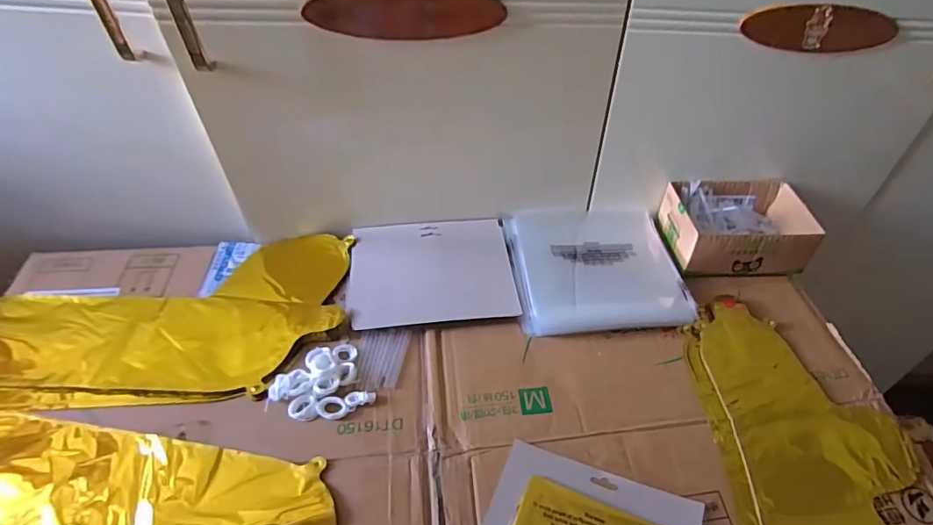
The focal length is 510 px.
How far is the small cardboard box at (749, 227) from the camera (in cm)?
70.8
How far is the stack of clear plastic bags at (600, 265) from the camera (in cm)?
67.7
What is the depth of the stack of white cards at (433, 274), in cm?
64.1
